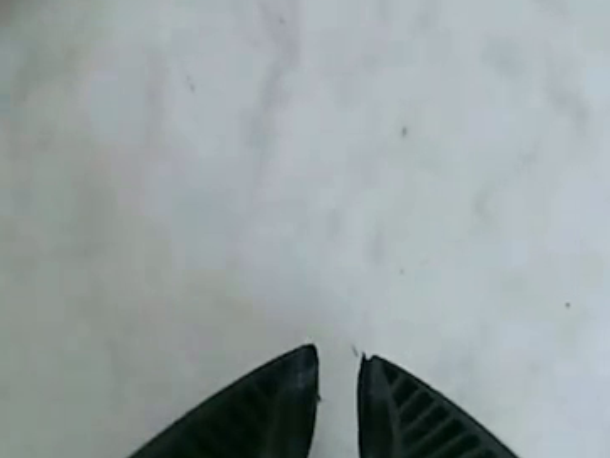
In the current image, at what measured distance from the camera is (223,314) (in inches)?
6.78

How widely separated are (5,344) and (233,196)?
6.0 centimetres

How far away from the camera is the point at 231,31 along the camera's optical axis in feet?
0.596

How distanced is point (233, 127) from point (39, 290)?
0.057 m

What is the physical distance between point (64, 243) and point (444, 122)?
0.298 ft

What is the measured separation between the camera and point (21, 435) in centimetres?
17.2

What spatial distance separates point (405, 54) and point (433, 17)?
0.011 metres

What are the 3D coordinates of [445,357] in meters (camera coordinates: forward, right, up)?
(0.172, 0.032, -0.030)

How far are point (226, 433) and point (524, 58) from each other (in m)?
0.117

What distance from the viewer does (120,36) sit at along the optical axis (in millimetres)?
182

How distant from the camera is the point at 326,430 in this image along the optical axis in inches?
6.68

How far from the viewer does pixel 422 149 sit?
0.583ft

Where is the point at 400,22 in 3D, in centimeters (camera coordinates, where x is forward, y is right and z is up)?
(18.1, 2.3, 4.9)

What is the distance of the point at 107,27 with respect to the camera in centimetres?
18.3

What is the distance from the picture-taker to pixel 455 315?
173 mm

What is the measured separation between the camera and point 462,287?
173 millimetres

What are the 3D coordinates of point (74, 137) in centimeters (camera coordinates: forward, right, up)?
(17.9, -5.2, 2.1)

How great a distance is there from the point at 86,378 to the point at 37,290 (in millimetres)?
22
